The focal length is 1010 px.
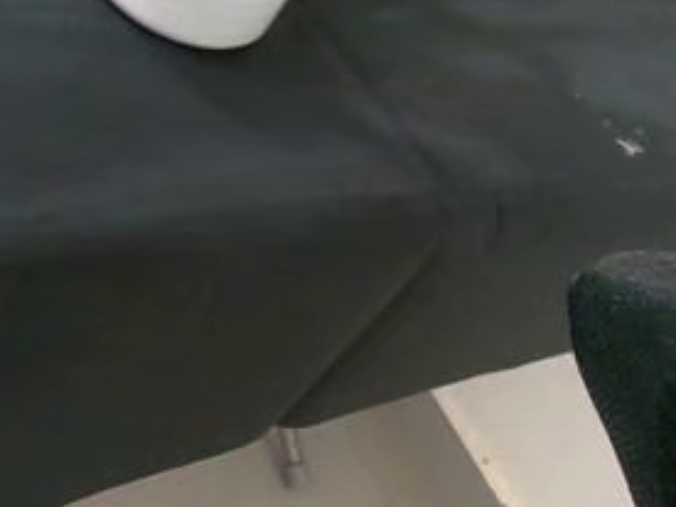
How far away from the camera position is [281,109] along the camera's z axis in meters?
0.268

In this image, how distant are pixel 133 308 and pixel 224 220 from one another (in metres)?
0.030

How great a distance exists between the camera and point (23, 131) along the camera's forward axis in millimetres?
216

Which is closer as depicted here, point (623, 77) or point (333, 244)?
point (333, 244)

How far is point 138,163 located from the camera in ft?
0.750

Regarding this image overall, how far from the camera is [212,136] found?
0.247m

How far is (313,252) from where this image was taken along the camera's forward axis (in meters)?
0.259

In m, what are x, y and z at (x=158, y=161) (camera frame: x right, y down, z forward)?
(-0.042, -0.022, 0.232)

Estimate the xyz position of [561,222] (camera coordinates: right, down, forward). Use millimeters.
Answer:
(69, -10, 324)

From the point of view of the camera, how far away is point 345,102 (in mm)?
285

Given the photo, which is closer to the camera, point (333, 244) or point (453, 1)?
point (333, 244)

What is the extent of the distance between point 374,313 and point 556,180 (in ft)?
0.229

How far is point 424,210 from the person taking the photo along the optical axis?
279mm

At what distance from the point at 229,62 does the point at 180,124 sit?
34 mm

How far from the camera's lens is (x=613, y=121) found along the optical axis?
1.178 feet

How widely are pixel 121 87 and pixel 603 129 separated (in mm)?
179

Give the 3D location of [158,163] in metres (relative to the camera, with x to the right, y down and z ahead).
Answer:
(-0.041, -0.021, 0.232)

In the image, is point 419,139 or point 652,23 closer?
point 419,139

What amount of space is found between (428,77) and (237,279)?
0.349 ft

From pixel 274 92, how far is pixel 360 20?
0.062 meters

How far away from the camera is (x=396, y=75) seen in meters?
0.309
